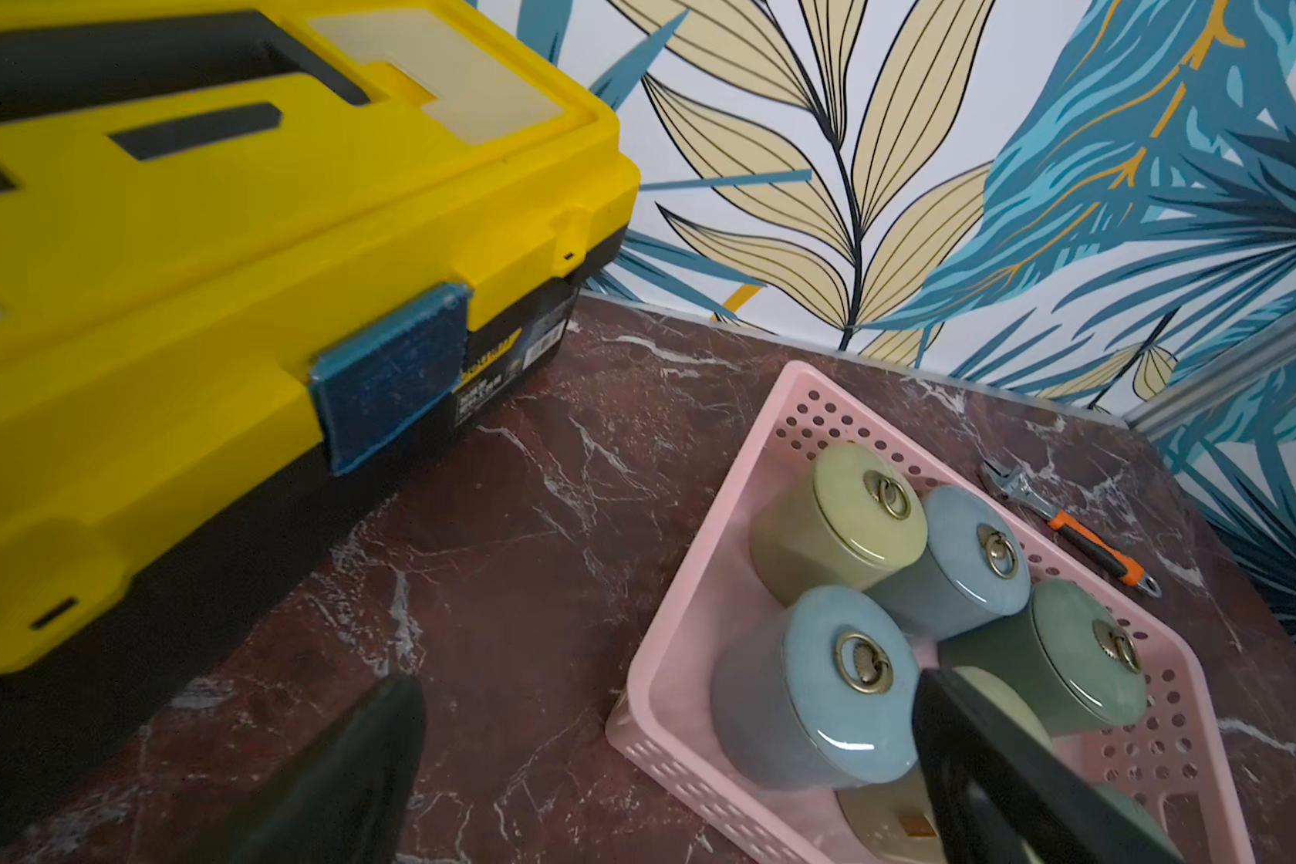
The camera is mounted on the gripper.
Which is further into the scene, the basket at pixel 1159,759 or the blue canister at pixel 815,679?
The more distant is the basket.
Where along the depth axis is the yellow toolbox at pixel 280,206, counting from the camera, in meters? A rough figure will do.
Its depth is about 0.16 m.
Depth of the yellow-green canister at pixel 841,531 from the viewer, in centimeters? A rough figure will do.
29 cm.
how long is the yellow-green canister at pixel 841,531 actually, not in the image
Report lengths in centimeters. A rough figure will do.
around 11 cm
